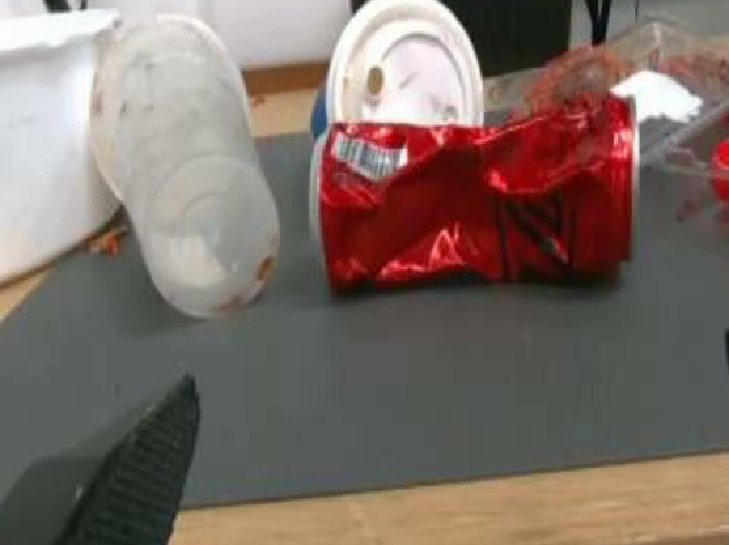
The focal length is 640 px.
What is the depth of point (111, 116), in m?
0.327
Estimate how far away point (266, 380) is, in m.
0.241
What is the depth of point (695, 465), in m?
0.183
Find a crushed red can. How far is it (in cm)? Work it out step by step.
Position in the image: (530, 198)
Edges: (312, 199), (636, 185)
Span in the image = √((636 − 312)² + (199 − 185)²) = 324 px
Physical span ≈ 12.8 cm
Depth = focal length × physical span ÷ span in the image = 640 × 12.8 ÷ 324 = 25.3 cm
